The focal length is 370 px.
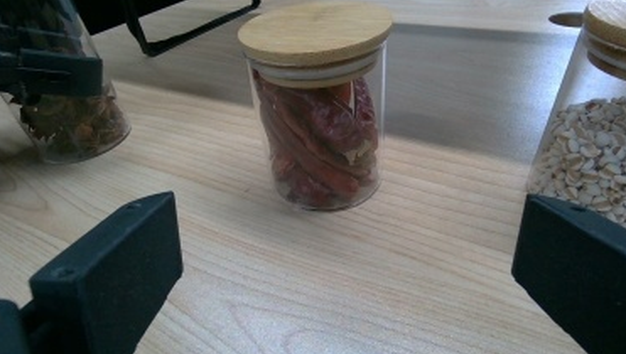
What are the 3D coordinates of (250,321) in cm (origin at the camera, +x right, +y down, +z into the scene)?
(-2.5, 5.7, 14.4)

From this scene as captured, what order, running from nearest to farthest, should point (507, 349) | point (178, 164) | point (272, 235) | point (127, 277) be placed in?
point (127, 277)
point (507, 349)
point (272, 235)
point (178, 164)

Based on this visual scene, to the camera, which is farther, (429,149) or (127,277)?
(429,149)

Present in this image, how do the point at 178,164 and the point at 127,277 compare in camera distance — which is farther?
the point at 178,164

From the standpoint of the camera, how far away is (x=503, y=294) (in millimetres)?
143

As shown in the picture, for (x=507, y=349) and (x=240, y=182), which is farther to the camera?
(x=240, y=182)

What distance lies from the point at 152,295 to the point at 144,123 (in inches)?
9.47

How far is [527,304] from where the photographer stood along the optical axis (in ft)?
0.456

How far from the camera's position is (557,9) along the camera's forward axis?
42.8 centimetres

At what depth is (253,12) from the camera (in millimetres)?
543

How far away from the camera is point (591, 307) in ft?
0.221

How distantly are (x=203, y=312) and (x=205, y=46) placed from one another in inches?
14.29

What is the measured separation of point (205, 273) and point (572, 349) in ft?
0.476

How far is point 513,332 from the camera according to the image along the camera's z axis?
0.130 meters

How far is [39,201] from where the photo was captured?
8.63 inches

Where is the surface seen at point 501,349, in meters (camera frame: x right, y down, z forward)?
(0.066, 0.061, 0.126)

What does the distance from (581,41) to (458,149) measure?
90mm

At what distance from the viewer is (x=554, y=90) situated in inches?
10.83

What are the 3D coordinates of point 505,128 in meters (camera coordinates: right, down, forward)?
(0.125, -0.031, 0.238)

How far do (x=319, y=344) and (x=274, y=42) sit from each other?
12.1cm

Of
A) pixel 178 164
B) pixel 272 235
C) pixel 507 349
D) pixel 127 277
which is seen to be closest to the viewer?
pixel 127 277

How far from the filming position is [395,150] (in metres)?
0.230

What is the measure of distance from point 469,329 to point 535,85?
0.229m
